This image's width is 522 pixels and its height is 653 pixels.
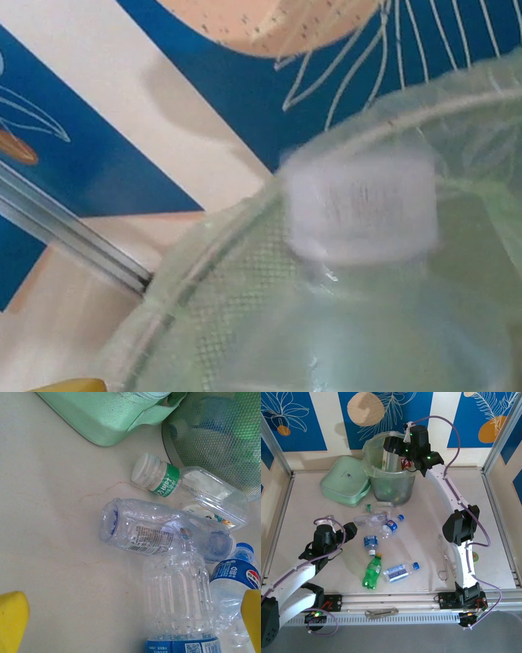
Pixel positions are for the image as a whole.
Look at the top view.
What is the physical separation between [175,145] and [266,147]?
91 mm

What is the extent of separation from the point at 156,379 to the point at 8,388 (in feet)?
1.867

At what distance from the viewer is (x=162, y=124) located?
434 millimetres

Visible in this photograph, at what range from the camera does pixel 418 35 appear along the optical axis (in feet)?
0.863

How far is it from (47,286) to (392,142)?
625 millimetres

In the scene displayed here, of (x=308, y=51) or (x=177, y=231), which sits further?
(x=177, y=231)

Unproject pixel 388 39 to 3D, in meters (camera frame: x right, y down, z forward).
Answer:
(0.067, -0.082, 0.273)

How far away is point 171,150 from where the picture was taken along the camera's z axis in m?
0.464

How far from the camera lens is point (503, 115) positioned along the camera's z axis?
0.175 m

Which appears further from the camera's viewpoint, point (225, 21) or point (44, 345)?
point (44, 345)

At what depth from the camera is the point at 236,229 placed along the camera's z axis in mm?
217

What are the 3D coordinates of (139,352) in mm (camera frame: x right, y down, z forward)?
(-46, 60, 203)

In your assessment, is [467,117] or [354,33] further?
[354,33]

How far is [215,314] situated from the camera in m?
0.213

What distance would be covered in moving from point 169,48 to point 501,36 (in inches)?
8.10

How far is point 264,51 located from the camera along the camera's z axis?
1.045 ft

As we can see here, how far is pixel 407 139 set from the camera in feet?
0.646
